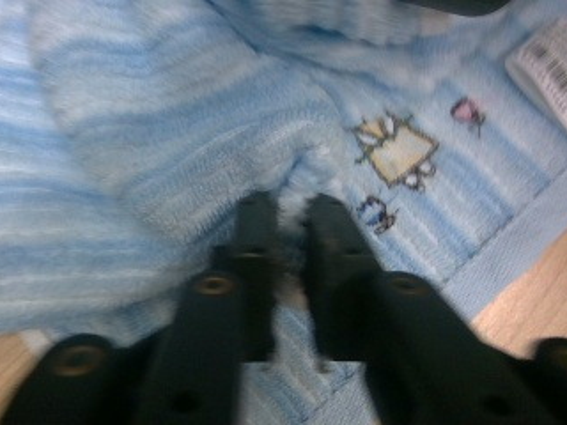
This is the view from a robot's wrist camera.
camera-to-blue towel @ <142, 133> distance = 4.5 inches
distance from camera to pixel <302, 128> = 4.3 inches
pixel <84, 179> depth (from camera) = 4.4 inches
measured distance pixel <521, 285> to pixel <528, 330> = 0.5 inches
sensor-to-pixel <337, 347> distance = 3.2 inches
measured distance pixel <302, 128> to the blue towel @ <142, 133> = 1.9 inches
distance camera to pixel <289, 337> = 4.1 inches
